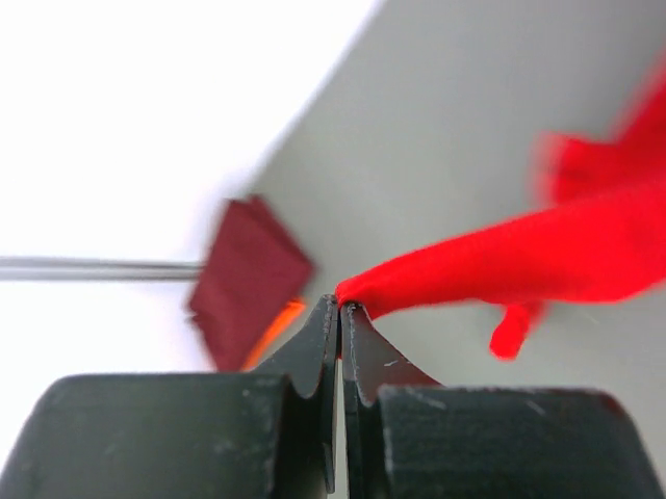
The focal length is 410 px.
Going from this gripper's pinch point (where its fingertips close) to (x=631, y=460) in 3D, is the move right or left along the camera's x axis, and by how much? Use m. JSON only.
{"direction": "right", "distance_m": 0.021}

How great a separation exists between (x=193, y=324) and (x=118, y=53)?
0.45 meters

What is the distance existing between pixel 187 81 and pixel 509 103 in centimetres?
39.3

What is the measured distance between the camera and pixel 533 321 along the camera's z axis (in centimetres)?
40.0

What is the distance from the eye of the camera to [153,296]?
72.8 centimetres

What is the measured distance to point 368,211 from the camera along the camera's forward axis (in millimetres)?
540

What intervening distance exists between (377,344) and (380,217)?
439 mm

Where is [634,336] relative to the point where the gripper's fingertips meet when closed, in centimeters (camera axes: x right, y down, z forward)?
(25.4, 5.5, 19.7)

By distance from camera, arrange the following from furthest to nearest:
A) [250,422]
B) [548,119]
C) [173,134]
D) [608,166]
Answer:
[173,134], [548,119], [608,166], [250,422]

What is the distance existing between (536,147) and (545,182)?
38 mm

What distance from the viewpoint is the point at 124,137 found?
54.0 centimetres

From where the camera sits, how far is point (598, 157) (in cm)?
36.1

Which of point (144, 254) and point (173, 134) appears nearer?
point (173, 134)

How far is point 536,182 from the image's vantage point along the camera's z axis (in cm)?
40.5

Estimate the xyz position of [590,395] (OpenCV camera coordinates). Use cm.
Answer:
(2.1, 1.2, 3.3)

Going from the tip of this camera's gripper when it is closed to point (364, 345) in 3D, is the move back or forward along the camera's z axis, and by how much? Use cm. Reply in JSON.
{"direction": "back", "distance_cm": 5.6}

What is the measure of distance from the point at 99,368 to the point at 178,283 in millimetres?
230

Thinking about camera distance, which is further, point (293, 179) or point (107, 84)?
point (293, 179)

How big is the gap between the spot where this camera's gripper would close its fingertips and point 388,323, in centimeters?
37.3

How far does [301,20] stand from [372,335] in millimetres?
546

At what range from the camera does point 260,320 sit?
23.52 inches

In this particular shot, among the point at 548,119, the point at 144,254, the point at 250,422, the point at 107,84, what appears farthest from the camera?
the point at 144,254

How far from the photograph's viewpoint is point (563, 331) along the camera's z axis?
15.06 inches

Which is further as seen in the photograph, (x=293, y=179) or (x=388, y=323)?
(x=293, y=179)

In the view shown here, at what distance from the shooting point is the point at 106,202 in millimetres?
603

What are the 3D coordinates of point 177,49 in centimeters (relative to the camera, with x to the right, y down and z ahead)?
(-19.4, -24.2, 48.5)

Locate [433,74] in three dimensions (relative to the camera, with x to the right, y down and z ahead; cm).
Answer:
(11.5, -21.2, 48.7)
